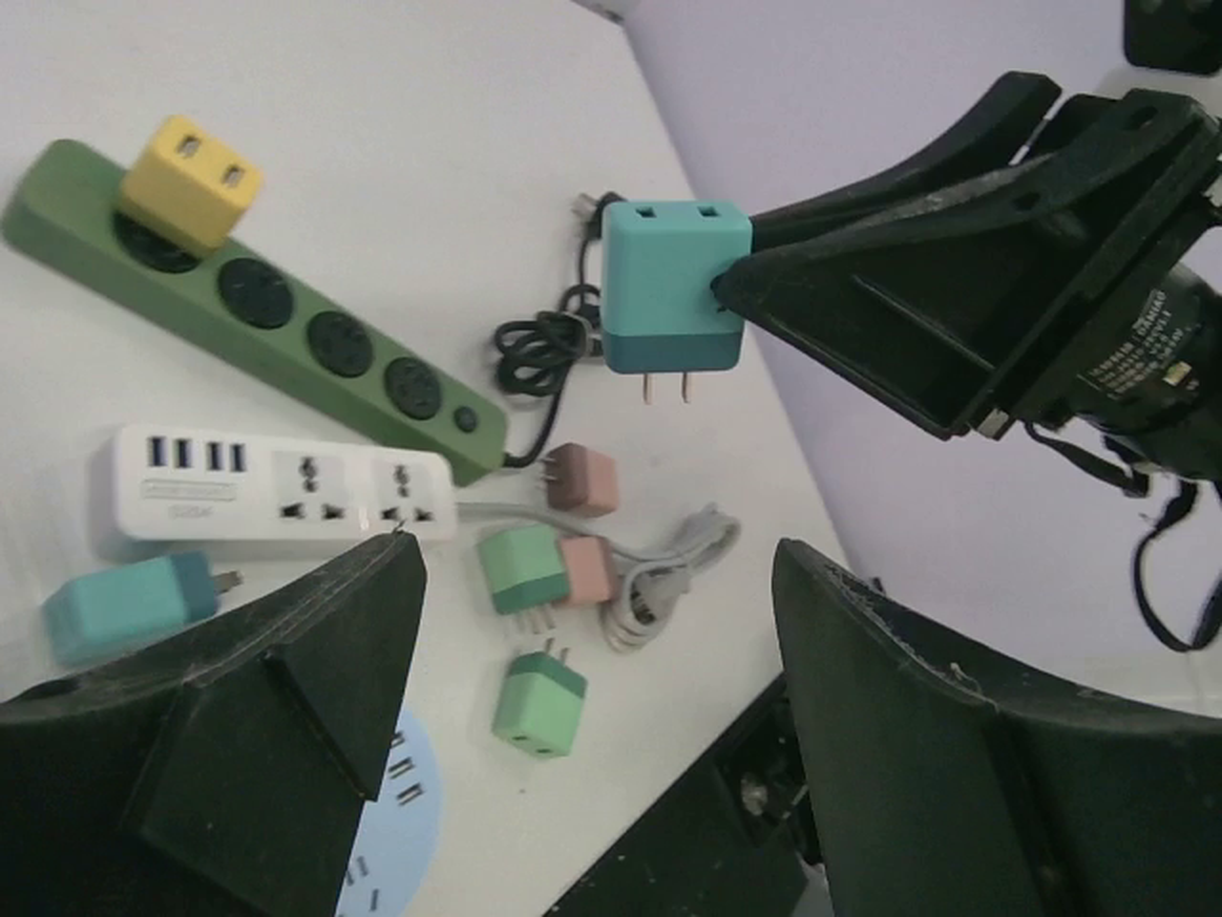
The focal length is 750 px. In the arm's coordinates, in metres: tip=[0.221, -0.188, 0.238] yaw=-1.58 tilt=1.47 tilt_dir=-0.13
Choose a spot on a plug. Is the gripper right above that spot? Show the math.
Plug: pixel (104, 612)
Where the gripper would land: (164, 708)
Error right in the image: about -0.038 m
Error up in the image: about 0.020 m
Image right, in the arm's axes = (cos(yaw), sin(yaw)) = (cos(-1.58), sin(-1.58)) = (-0.009, -1.000)
Image up, in the arm's axes = (-sin(yaw), cos(yaw)) = (1.000, -0.009)
Move = error right * image right + error up * image up = -0.038 * (-0.009, -1.000) + 0.020 * (1.000, -0.009) = (0.020, 0.038) m
New position = tip + move = (0.221, -0.188) + (0.020, 0.038) = (0.241, -0.150) m
Length of the move = sqrt(0.020^2 + 0.038^2) = 0.043 m
Lined up (within 0.02 m)? 0.043 >= 0.02, so no
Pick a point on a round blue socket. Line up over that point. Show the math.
Round blue socket: pixel (396, 835)
Where the gripper would land: (164, 708)
Error right in the image: about 0.094 m
Error up in the image: about -0.040 m
Image right, in the arm's axes = (cos(yaw), sin(yaw)) = (cos(-1.58), sin(-1.58)) = (-0.009, -1.000)
Image up, in the arm's axes = (-sin(yaw), cos(yaw)) = (1.000, -0.009)
Move = error right * image right + error up * image up = 0.094 * (-0.009, -1.000) + (-0.040) * (1.000, -0.009) = (-0.041, -0.094) m
New position = tip + move = (0.221, -0.188) + (-0.041, -0.094) = (0.180, -0.282) m
Length of the move = sqrt((-0.041)^2 + (-0.094)^2) = 0.103 m
Lined up already (within 0.02 m)? 0.103 >= 0.02, so no
